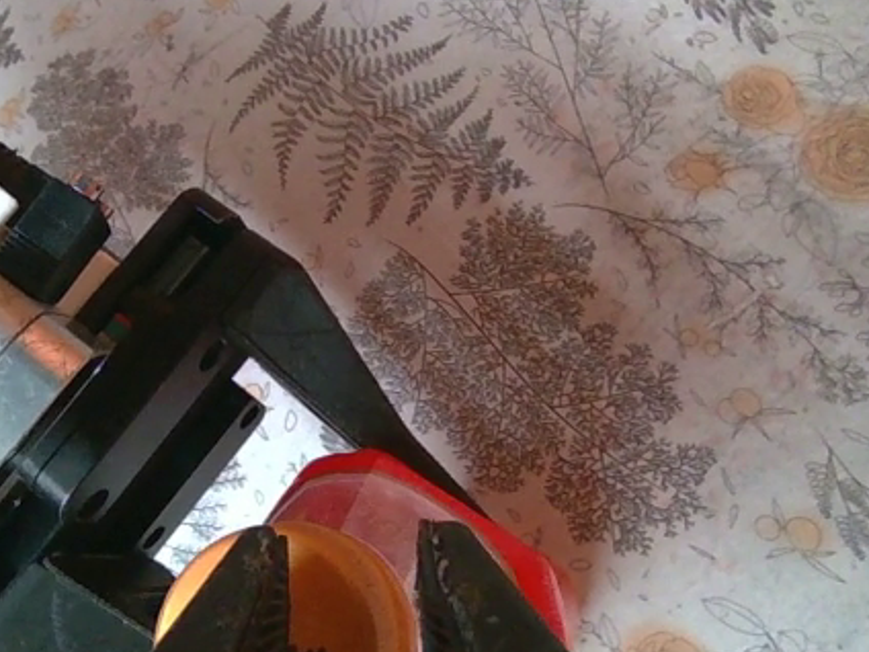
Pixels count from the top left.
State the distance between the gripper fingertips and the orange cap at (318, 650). Close to 11 millimeters.
